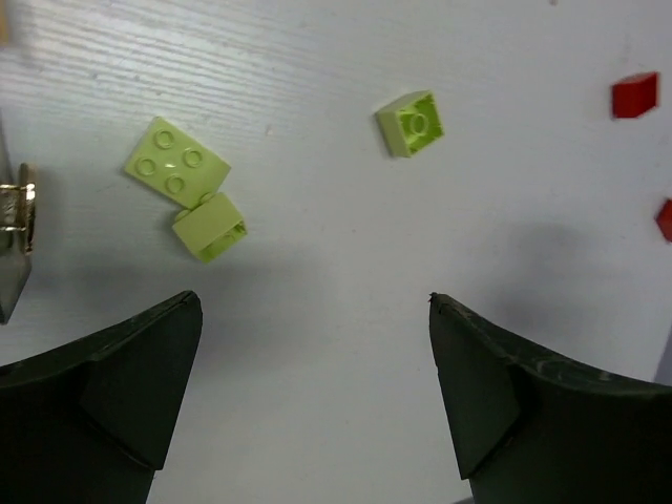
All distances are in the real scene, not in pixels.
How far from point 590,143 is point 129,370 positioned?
42.9 cm

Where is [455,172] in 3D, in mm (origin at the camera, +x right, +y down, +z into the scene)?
(98, -64, 316)

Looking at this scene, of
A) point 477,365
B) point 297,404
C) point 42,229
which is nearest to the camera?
point 477,365

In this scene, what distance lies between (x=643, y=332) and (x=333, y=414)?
460 mm

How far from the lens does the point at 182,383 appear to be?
0.433ft

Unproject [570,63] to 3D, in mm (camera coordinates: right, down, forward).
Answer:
(204, -161, 342)

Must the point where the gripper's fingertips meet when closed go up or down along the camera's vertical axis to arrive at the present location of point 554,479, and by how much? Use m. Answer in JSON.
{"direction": "down", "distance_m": 0.021}

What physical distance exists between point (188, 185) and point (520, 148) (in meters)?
0.27

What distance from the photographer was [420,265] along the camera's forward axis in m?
0.33

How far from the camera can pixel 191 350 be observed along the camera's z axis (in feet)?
0.47

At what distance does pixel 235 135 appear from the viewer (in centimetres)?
23.5

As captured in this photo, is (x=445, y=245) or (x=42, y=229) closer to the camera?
(x=42, y=229)

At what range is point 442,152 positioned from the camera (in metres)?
0.31

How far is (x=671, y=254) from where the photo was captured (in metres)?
0.51

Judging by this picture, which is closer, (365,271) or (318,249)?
(318,249)

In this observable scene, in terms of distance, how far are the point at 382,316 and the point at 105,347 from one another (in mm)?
249

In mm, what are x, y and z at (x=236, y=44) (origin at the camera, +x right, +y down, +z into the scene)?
(-50, -115, 222)

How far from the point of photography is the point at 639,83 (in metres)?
0.36

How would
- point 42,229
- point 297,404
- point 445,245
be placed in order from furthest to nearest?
point 445,245 → point 297,404 → point 42,229

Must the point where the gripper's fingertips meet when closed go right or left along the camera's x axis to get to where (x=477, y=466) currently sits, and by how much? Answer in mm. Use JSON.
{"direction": "right", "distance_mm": 42}

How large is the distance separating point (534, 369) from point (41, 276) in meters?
0.23

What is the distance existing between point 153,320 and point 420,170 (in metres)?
0.23

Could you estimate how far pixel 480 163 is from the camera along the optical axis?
326 mm

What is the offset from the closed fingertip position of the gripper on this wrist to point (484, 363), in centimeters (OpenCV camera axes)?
(4.2, 0.8, -5.4)

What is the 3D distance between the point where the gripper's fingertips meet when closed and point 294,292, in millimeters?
132

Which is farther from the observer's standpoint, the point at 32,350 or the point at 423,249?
the point at 423,249

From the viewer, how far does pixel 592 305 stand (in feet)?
1.51
